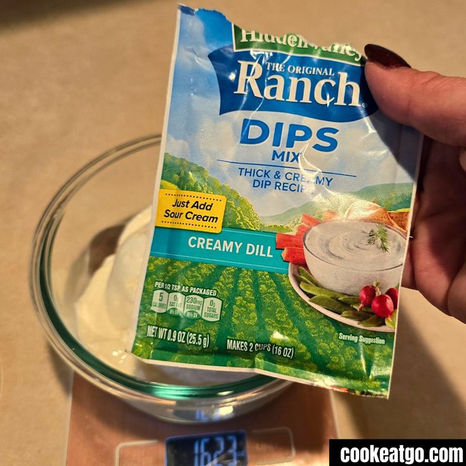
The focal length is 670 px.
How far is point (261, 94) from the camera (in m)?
0.30
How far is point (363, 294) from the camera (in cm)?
29.3
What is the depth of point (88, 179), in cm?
38.8
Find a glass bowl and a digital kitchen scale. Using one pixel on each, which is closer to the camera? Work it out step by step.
Glass bowl: at (78, 264), depth ≈ 38.2 cm
Digital kitchen scale: at (199, 443), depth ≈ 33.3 cm
Comparison: 33.3 < 38.2
Answer: digital kitchen scale
